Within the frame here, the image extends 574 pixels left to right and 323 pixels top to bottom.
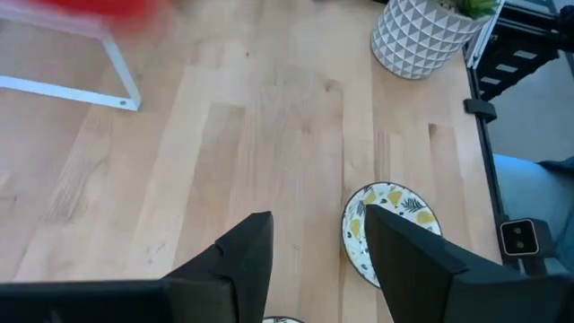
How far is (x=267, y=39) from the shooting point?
45.0cm

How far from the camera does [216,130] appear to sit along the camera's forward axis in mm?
374

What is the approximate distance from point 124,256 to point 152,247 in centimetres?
2.8

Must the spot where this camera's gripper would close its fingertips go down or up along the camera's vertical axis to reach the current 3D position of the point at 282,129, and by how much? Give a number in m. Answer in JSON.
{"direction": "up", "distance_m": 0.066}

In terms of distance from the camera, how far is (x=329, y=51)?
466 millimetres

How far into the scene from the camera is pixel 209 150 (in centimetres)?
36.2

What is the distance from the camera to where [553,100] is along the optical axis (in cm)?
176.0

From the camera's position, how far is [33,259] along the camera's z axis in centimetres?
28.1

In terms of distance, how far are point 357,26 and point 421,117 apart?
19.3 centimetres

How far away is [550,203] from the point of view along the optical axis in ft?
2.006

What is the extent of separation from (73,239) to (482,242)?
19.40 inches

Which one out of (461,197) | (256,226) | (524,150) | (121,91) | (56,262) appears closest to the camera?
(256,226)

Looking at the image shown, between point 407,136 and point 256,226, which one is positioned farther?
point 407,136

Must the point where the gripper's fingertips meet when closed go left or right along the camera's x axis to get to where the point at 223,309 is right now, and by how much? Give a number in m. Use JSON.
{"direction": "left", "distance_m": 0.022}

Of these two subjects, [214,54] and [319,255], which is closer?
[319,255]

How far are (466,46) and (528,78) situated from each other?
1.753 m

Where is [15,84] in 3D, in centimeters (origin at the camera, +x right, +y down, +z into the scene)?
(-32.5, -9.5, 34.2)

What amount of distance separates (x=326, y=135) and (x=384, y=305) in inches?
8.78

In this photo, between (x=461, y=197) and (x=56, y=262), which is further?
(x=461, y=197)

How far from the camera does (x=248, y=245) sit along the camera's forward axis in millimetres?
73

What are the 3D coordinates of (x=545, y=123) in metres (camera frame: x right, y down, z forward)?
(1.487, -0.238, 1.666)

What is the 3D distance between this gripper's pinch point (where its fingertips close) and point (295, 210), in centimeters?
24.7

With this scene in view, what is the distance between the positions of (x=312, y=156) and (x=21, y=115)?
34.8 cm

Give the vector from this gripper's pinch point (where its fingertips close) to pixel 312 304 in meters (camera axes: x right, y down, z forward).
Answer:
(0.015, 0.134, 0.207)

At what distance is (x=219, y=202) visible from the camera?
0.339m

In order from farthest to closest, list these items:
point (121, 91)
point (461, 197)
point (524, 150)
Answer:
point (524, 150) > point (461, 197) > point (121, 91)

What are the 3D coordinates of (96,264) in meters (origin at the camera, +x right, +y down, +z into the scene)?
(-0.195, 0.101, 0.291)
